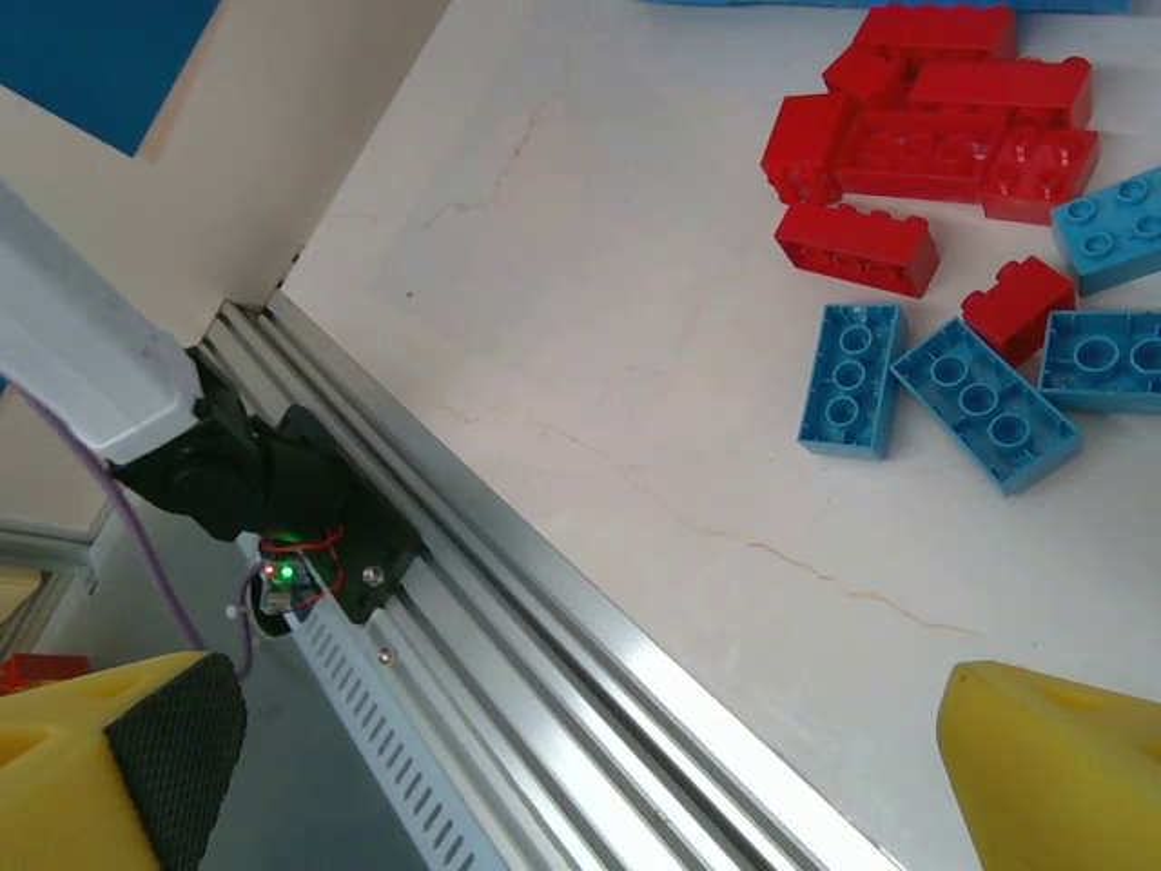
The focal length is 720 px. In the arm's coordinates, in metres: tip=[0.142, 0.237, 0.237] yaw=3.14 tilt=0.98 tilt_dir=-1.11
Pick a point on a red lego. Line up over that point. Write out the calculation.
Red lego: at (873, 249)
Going straight down, the gripper lands at: (916, 706)
Offset right in the image ~ 0.018 m (as if seen from straight overhead; perspective puts the point's pixel left of the landing spot)
Offset up in the image ~ 0.179 m
Image right, in the arm's axes = (cos(yaw), sin(yaw)) = (cos(3.14), sin(3.14)) = (-1.000, 0.002)
Image up, in the arm's axes = (-sin(yaw), cos(yaw)) = (-0.002, -1.000)
Move = offset right * image right + offset up * image up = 0.018 * (-1.000, 0.002) + 0.179 * (-0.002, -1.000) = (-0.018, -0.179) m
New position = tip + move = (0.142, 0.237) + (-0.018, -0.179) = (0.124, 0.058) m
Distance to move = sqrt((-0.018)**2 + (-0.179)**2) = 0.180 m
Lined up before moving (within 0.02 m)? 0.180 >= 0.02, so no
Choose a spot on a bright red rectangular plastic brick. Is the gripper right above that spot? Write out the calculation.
Bright red rectangular plastic brick: at (1042, 167)
Going straight down, the gripper lands at: (916, 706)
Offset right in the image ~ 0.083 m
Offset up in the image ~ 0.197 m
Image right, in the arm's axes = (cos(yaw), sin(yaw)) = (cos(3.14), sin(3.14)) = (-1.000, 0.002)
Image up, in the arm's axes = (-sin(yaw), cos(yaw)) = (-0.002, -1.000)
Move = offset right * image right + offset up * image up = 0.083 * (-1.000, 0.002) + 0.197 * (-0.002, -1.000) = (-0.083, -0.197) m
New position = tip + move = (0.142, 0.237) + (-0.083, -0.197) = (0.059, 0.040) m
Distance to move = sqrt((-0.083)**2 + (-0.197)**2) = 0.214 m
Lined up (within 0.02 m)? 0.214 >= 0.02, so no
